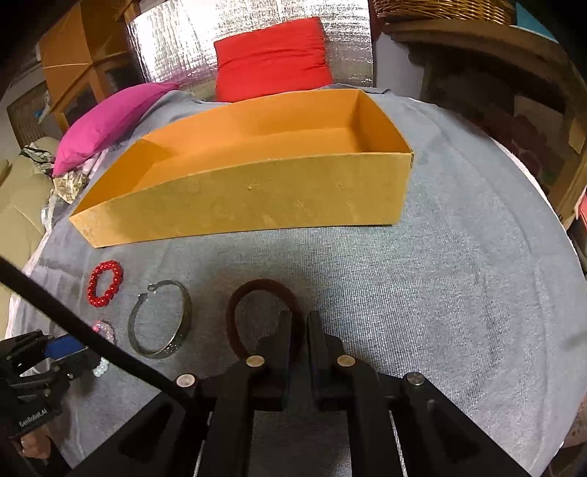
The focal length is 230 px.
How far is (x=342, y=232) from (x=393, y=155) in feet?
0.230

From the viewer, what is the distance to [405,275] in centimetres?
13.8

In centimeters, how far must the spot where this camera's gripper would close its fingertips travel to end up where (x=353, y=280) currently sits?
4.3

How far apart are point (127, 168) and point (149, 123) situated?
312 mm

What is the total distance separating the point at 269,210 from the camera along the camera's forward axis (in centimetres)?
15.8

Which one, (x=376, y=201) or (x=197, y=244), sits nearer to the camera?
(x=376, y=201)

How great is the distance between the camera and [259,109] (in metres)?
0.259

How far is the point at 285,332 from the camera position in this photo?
9.8cm

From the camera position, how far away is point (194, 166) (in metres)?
0.275

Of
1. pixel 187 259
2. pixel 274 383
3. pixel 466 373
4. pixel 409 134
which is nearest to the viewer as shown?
pixel 274 383

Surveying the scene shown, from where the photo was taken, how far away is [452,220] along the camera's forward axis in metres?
0.160

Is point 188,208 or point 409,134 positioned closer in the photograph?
point 188,208

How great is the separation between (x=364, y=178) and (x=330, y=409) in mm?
125

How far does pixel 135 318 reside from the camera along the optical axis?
0.142 m

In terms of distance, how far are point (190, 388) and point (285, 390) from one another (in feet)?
0.110

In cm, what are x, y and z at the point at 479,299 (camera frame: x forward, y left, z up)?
(11.7, -12.6, -2.8)

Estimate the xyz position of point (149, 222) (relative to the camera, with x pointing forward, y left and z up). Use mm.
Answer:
(173, 135, 33)

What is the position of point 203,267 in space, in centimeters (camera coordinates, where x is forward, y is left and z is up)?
(16.3, 7.2, -0.7)

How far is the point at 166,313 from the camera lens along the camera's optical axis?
14.3 cm

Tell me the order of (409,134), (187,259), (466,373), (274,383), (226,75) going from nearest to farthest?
1. (274,383)
2. (466,373)
3. (187,259)
4. (409,134)
5. (226,75)

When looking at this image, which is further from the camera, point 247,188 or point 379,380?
point 247,188

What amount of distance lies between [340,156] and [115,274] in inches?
8.98

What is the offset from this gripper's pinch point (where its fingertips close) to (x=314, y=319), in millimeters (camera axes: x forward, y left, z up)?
(-19, -7, 6)

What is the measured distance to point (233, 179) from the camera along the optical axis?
136 millimetres

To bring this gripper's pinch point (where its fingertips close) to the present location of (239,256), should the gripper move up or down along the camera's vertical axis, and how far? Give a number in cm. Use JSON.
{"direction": "up", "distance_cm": 3.8}

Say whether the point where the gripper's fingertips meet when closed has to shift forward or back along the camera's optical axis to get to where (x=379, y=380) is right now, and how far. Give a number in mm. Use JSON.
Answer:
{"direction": "back", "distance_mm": 57}

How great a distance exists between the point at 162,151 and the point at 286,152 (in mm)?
237
